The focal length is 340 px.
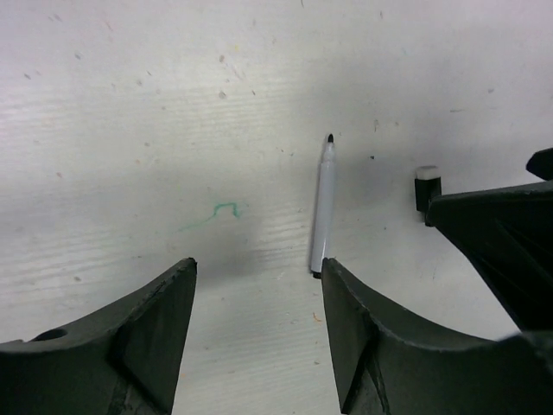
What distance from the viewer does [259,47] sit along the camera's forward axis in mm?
184

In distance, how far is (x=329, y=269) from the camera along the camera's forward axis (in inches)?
5.32

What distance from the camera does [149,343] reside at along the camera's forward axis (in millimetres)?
90

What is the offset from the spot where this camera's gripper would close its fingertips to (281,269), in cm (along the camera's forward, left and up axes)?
(6.0, -0.8, -1.2)

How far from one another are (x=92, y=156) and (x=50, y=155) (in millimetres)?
19

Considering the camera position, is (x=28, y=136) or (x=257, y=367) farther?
(x=257, y=367)

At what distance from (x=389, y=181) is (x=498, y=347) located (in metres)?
0.19

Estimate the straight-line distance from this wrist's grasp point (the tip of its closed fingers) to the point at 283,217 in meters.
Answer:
0.06

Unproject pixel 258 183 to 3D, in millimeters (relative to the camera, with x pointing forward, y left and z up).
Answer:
(196, 13, 15)

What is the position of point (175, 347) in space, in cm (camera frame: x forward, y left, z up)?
(11.6, 3.7, -4.7)

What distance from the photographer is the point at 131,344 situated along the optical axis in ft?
0.26

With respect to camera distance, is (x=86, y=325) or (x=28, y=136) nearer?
(x=86, y=325)

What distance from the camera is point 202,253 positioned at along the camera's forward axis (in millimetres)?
192

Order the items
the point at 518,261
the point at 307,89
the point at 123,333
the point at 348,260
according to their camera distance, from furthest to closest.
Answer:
the point at 348,260 → the point at 307,89 → the point at 518,261 → the point at 123,333

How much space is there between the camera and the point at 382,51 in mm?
206

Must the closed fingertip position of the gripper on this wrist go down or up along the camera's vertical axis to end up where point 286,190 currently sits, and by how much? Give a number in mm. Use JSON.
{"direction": "up", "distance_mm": 36}

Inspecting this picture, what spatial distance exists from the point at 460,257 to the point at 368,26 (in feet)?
0.57

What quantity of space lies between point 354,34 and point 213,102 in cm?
9.4

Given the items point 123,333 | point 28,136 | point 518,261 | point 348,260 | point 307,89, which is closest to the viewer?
point 123,333

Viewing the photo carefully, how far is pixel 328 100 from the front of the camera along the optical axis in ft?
0.66

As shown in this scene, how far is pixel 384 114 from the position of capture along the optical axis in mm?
212

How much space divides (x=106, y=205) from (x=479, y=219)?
0.584 ft

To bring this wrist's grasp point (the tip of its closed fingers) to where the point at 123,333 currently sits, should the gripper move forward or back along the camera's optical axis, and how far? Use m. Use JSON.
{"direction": "back", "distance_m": 0.073}

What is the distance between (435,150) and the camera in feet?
0.75

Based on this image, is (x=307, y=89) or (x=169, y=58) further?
(x=307, y=89)

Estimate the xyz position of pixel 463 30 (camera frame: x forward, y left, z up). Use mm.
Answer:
(220, -120, 119)

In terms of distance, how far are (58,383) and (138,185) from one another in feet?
0.45
